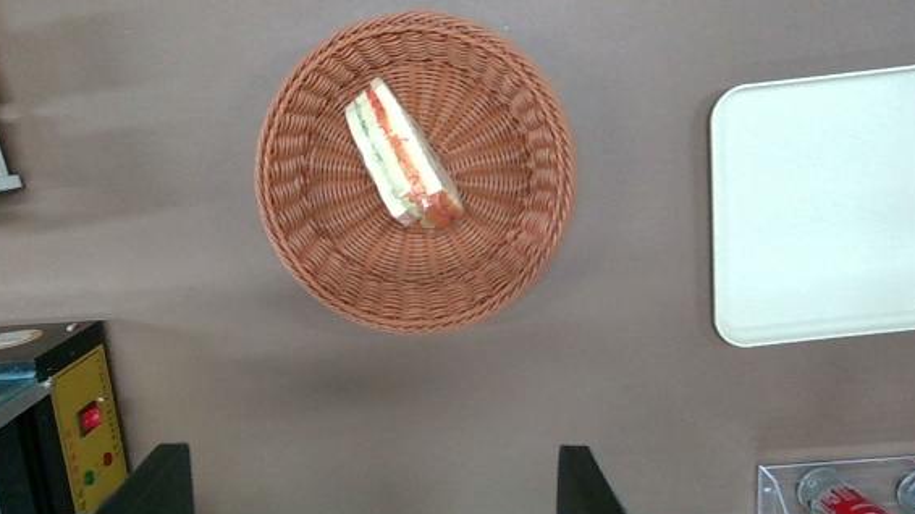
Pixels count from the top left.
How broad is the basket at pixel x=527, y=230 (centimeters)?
29.1 centimeters.
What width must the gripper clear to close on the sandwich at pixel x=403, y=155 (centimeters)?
5.4 centimeters.
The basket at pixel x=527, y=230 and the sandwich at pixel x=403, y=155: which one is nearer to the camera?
The sandwich.
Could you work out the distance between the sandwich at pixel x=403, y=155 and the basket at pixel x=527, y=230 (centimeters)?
15.5 centimeters.
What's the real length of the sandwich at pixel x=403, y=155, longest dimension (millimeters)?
140 millimeters.
